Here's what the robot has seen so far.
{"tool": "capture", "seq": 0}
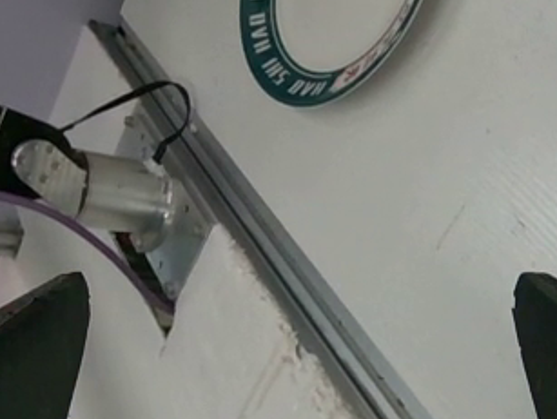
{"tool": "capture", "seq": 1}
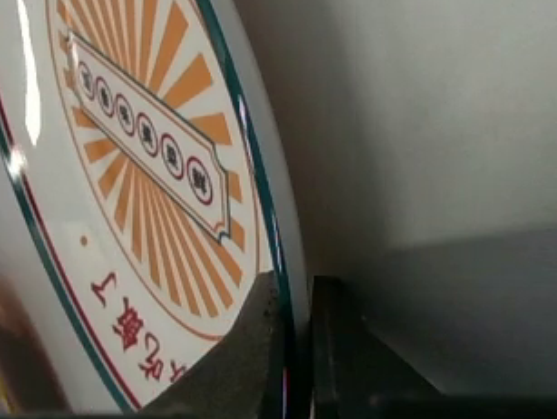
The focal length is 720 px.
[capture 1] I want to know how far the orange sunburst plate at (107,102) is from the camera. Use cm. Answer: 20.8
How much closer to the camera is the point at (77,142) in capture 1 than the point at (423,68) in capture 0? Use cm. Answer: 17.4
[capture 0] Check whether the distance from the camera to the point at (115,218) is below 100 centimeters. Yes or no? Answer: yes
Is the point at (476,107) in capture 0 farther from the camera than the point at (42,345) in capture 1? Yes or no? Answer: no
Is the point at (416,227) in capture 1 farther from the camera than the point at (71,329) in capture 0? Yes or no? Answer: no
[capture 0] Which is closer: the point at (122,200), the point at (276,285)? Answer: point at (276,285)
